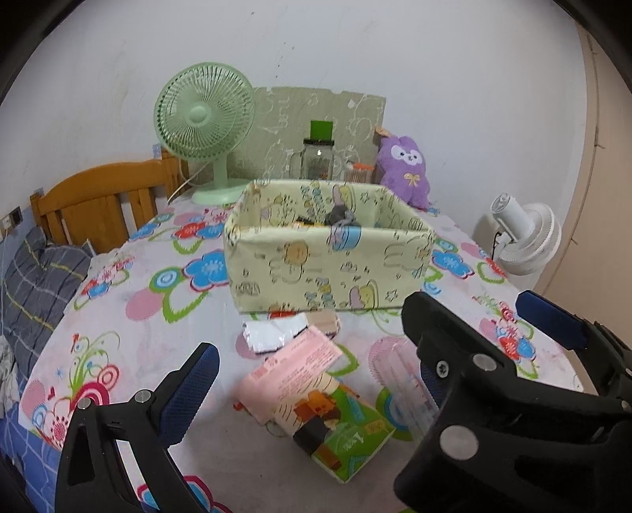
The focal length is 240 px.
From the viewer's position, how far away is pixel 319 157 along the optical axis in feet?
1.632

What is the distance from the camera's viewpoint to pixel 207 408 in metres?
0.156

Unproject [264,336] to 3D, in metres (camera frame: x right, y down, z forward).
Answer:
(-0.047, 0.053, 0.206)

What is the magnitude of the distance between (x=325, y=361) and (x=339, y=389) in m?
0.033

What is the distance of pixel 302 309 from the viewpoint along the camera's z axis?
0.243m

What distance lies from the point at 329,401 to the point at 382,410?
50 mm

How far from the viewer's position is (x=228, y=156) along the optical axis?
0.597 metres

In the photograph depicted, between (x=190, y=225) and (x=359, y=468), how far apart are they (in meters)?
0.451

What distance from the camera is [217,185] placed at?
1.720 ft

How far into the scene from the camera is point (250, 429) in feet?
0.488

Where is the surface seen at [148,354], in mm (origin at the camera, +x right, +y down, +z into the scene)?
(-166, 77, 186)

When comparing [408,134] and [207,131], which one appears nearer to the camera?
[207,131]

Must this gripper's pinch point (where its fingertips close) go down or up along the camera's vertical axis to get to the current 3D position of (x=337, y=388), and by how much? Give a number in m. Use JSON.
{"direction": "down", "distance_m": 0.048}

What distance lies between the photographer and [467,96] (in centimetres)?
49.3

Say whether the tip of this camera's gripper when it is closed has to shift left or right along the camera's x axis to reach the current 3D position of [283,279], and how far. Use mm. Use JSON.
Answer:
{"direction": "left", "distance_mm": 31}

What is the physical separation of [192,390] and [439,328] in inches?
3.68

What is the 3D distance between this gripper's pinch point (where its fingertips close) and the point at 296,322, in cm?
9.5

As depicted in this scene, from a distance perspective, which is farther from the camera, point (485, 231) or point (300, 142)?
point (485, 231)

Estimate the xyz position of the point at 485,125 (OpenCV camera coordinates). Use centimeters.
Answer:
(55.4, -50.0, 54.6)

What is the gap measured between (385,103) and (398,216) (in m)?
0.488

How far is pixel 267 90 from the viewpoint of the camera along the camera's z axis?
497 millimetres

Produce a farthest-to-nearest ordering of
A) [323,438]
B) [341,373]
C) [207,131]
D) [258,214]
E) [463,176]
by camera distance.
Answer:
[463,176] > [207,131] > [258,214] > [341,373] > [323,438]

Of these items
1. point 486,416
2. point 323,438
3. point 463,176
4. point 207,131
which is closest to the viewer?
point 486,416

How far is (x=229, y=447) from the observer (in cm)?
13.4

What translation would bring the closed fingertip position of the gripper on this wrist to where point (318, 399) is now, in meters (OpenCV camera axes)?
(0.000, 0.051, 0.023)

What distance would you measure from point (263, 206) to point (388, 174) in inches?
14.82

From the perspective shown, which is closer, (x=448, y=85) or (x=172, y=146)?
(x=172, y=146)
